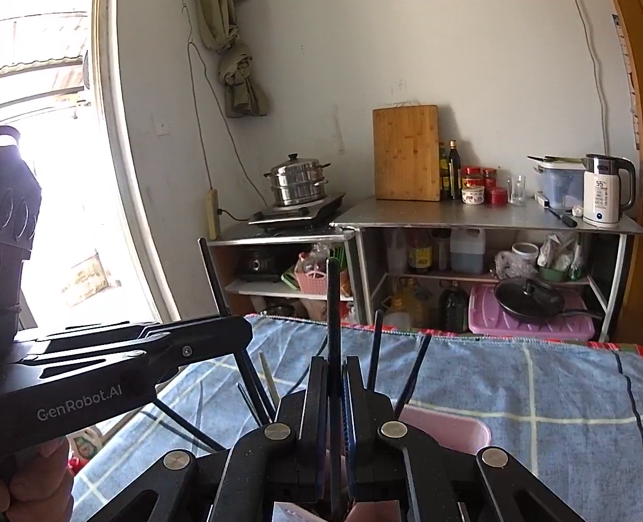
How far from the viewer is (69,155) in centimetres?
249.3

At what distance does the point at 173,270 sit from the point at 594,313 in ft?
5.47

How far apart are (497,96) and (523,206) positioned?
1.672 feet

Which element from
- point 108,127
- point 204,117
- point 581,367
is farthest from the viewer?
point 204,117

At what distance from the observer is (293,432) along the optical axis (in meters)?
0.07

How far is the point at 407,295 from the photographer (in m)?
1.50

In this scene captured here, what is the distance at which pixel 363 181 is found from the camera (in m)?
1.56

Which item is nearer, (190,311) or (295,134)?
(190,311)

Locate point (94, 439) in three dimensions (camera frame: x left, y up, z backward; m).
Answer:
(0.901, -0.674, -0.889)

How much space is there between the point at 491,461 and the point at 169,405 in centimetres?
49.4

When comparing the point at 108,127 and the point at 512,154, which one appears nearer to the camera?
the point at 108,127

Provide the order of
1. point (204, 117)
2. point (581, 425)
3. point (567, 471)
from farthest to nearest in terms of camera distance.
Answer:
point (204, 117)
point (581, 425)
point (567, 471)

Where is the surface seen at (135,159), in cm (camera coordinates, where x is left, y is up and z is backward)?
(75.8, 42.6, -112.2)

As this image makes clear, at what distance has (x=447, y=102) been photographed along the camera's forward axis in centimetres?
124.9

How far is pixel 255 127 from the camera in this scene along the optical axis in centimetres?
171.8

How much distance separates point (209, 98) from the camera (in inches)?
55.17

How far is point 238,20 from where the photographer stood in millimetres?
1447

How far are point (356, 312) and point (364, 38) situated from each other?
129.1 cm

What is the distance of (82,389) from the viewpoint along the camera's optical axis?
6.8cm

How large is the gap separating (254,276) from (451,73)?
1.34m

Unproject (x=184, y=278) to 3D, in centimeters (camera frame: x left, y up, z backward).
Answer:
(62.1, -7.2, -137.5)

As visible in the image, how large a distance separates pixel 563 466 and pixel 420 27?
161.2cm

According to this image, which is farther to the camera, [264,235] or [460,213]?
[264,235]
